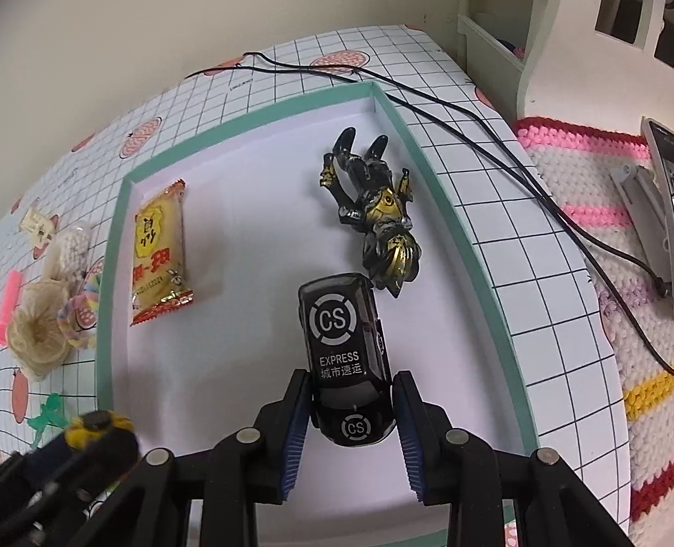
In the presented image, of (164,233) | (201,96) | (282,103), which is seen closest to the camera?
(164,233)

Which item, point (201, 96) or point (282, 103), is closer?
point (282, 103)

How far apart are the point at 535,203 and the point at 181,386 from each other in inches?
10.32

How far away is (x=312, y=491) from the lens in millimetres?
127

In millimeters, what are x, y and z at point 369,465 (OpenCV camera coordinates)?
(16, 94, 130)

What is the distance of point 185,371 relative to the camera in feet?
0.546

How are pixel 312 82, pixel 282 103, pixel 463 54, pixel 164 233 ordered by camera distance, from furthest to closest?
pixel 463 54 → pixel 312 82 → pixel 282 103 → pixel 164 233

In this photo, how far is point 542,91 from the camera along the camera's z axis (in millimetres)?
182

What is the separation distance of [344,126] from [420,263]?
13.6 centimetres

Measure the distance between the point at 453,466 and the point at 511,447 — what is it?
0.082m

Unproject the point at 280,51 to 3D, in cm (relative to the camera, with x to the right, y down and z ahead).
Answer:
(-7.8, -30.0, 32.9)

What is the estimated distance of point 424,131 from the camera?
0.719ft

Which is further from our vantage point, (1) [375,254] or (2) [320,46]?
(2) [320,46]

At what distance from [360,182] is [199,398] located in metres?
0.155

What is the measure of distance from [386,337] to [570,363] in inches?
4.35

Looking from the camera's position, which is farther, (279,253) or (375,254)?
(279,253)

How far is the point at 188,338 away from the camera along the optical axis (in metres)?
0.175

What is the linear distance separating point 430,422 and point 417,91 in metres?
0.269

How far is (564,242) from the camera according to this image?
0.162 m

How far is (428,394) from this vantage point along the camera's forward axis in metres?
0.140

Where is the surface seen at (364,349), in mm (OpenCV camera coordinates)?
(10, 27, 108)

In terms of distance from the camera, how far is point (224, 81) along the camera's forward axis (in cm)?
32.0

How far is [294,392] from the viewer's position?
0.099 m
